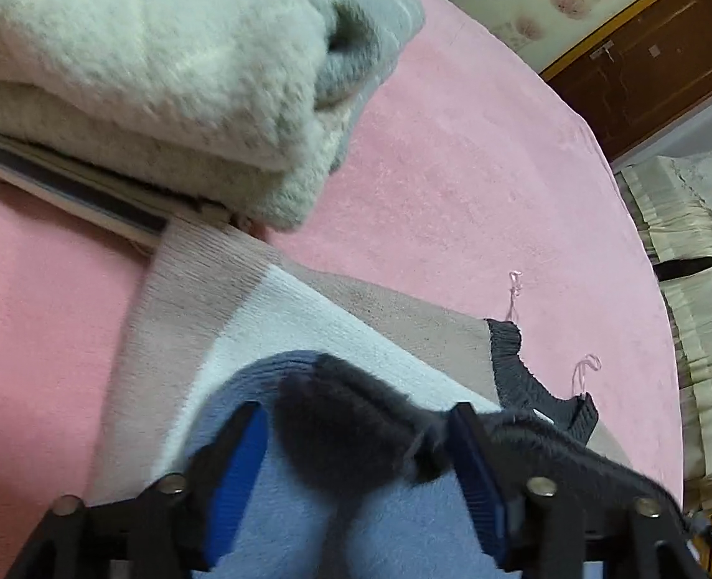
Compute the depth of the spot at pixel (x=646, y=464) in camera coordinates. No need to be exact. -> 13 in
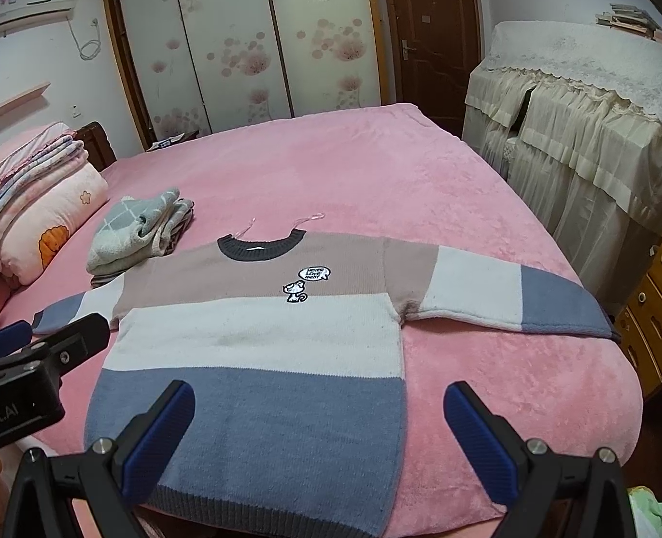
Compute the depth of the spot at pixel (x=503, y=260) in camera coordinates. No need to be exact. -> 17 in
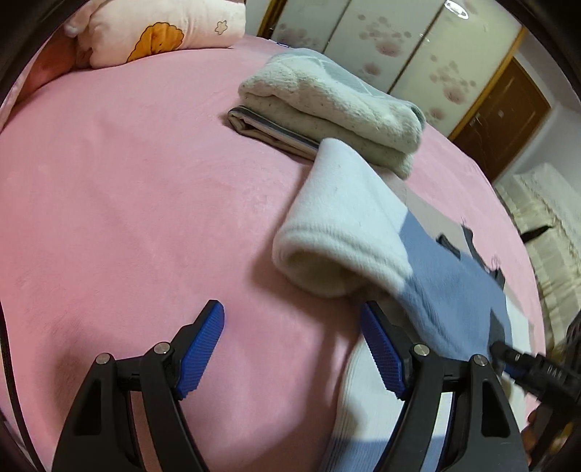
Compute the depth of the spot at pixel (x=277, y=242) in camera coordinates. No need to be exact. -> 5 in
